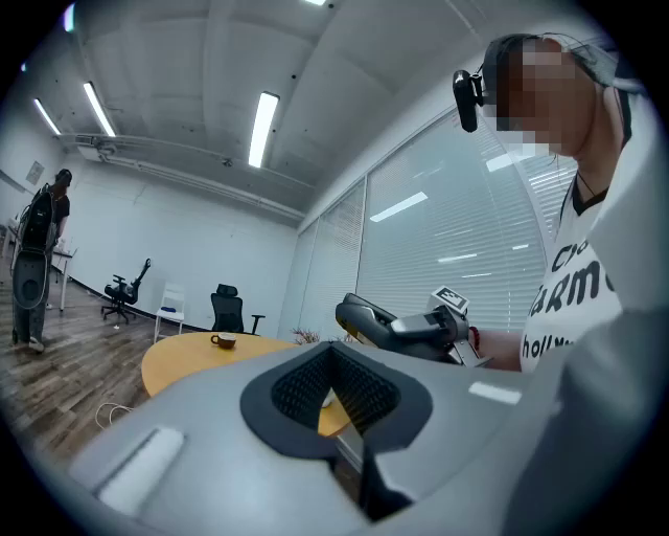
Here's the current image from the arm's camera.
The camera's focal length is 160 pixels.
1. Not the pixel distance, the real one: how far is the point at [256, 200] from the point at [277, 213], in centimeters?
Somewhere around 50.0 centimeters.
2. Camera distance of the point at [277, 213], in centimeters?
I'd estimate 309.1 centimeters.
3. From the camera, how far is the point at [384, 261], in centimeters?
About 100.1 centimeters.
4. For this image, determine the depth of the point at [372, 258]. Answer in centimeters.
Its depth is about 110.5 centimeters.
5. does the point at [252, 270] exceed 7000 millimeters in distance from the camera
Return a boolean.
False
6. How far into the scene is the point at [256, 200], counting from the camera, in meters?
That's 2.735 meters.
